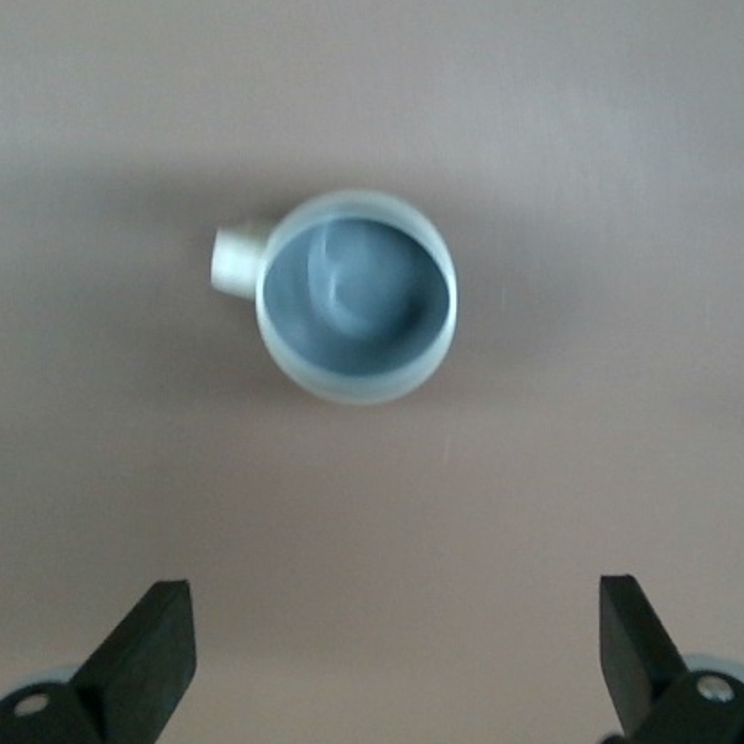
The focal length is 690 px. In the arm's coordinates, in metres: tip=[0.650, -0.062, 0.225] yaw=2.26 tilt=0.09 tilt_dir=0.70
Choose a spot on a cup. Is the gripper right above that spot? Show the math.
Cup: pixel (355, 294)
Where the gripper would land: (420, 358)
Gap right in the picture ≈ -0.034 m
Gap up in the picture ≈ 0.038 m
Picture right, in the arm's axes = (cos(yaw), sin(yaw)) = (cos(2.26), sin(2.26)) = (-0.636, 0.772)
Picture up, in the arm's axes = (-sin(yaw), cos(yaw)) = (-0.772, -0.636)
Move = gap right · picture right + gap up · picture up = -0.034 · (-0.636, 0.772) + 0.038 · (-0.772, -0.636) = (-0.008, -0.050) m
Goal = tip + move = (0.650, -0.062) + (-0.008, -0.050) = (0.642, -0.112) m
Length of the move = √((-0.008)² + (-0.050)²) = 0.051 m
Lined up (within 0.02 m)? 0.051 ≥ 0.02, so no
